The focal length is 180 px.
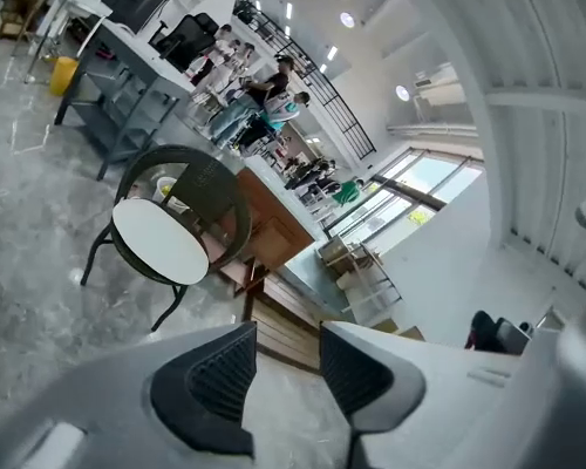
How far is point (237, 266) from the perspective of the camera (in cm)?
130.1

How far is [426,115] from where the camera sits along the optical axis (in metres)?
3.821

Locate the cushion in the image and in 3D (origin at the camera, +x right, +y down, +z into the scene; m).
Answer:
(161, 240), at (-0.476, 0.022, 0.556)

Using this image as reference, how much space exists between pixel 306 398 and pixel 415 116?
7544 mm

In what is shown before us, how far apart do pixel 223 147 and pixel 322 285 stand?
2.236 meters

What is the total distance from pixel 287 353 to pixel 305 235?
87.2cm

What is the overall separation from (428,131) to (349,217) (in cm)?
338.0

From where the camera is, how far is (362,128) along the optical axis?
5191mm

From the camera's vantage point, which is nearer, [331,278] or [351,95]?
[331,278]

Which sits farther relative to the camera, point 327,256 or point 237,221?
point 327,256

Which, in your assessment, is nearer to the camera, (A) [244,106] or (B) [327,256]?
(A) [244,106]

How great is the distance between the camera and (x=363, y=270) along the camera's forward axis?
2.801 metres

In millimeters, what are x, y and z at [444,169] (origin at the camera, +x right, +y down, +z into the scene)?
(3640, -1590, 3339)

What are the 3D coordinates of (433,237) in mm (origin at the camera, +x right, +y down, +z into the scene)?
(2293, 40, 2448)

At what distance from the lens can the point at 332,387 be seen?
3.09 inches

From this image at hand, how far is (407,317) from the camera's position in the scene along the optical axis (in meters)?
2.041

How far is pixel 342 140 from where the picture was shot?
544.0 cm

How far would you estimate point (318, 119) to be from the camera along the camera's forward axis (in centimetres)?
514.6
